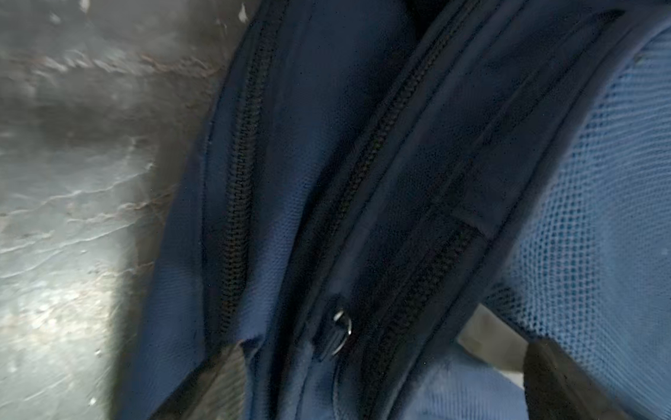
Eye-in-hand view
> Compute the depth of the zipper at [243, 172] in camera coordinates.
10.7 cm.
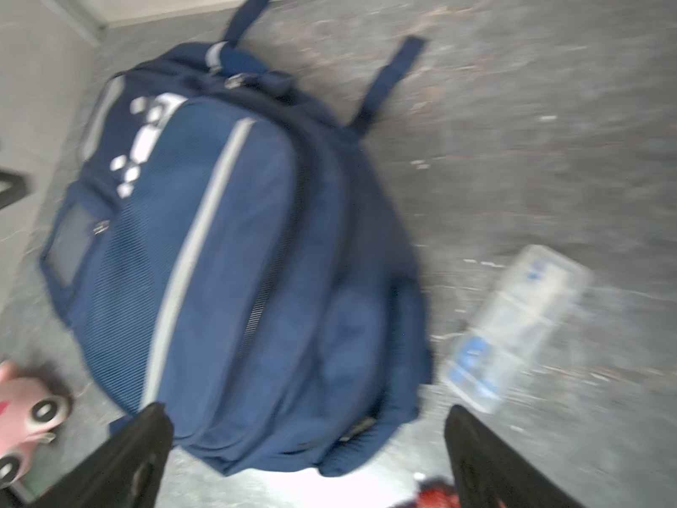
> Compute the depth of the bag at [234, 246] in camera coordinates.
18.3 cm.
